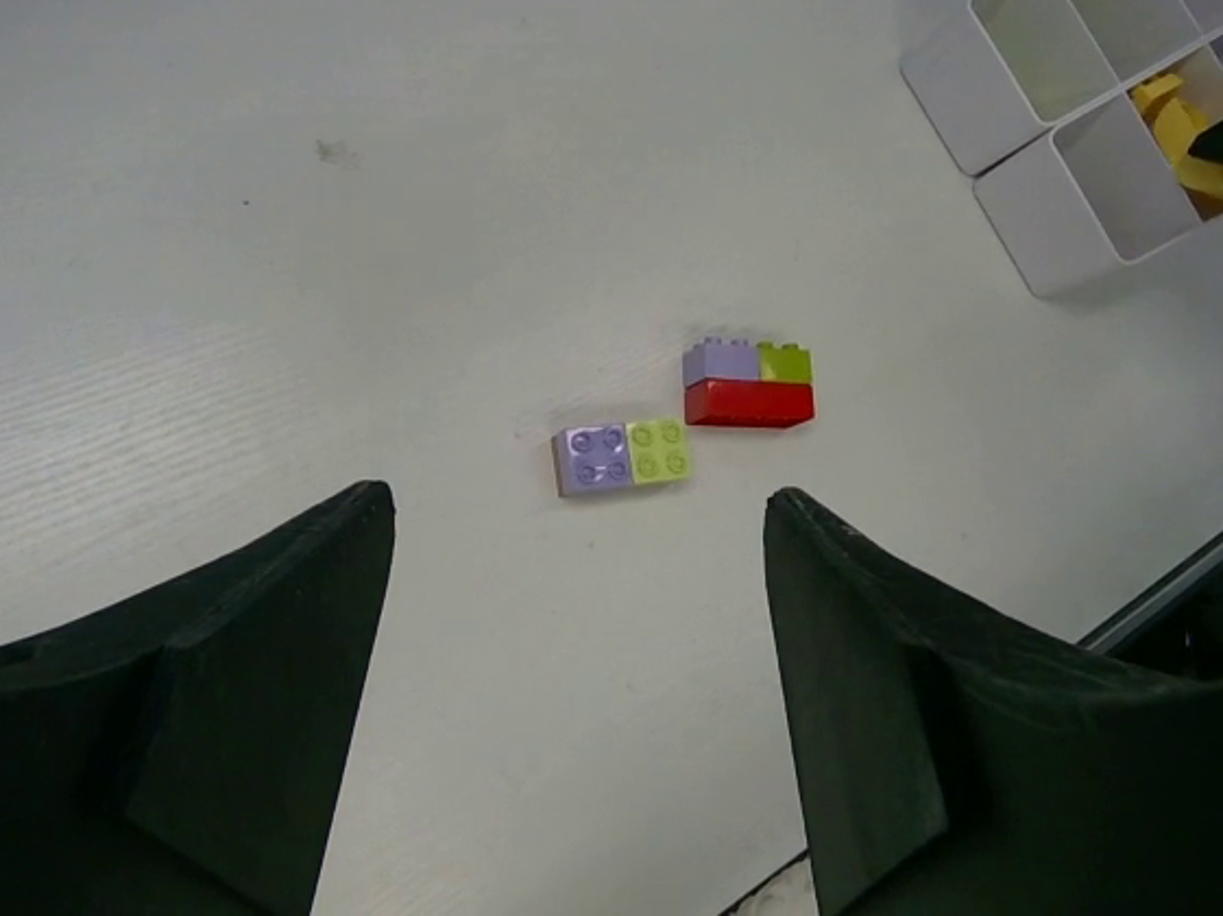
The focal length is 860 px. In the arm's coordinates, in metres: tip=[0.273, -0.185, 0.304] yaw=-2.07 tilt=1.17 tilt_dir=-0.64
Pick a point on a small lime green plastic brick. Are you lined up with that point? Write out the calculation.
Small lime green plastic brick: at (659, 446)
Where the gripper would land if it went straight down: (410, 587)
Error right in the image ≈ 0.116 m
Error up in the image ≈ 0.071 m
Image right, in the arm's axes = (cos(yaw), sin(yaw)) = (cos(-2.07), sin(-2.07)) = (-0.479, -0.878)
Image up, in the arm's axes = (-sin(yaw), cos(yaw)) = (0.878, -0.479)
Move = error right * image right + error up * image up = 0.116 * (-0.479, -0.878) + 0.071 * (0.878, -0.479) = (0.007, -0.136) m
Target = tip + move = (0.273, -0.185) + (0.007, -0.136) = (0.280, -0.321) m
Length of the move = sqrt(0.007^2 + (-0.136)^2) = 0.136 m
Lined up (within 0.02 m)? 0.136 >= 0.02, so no
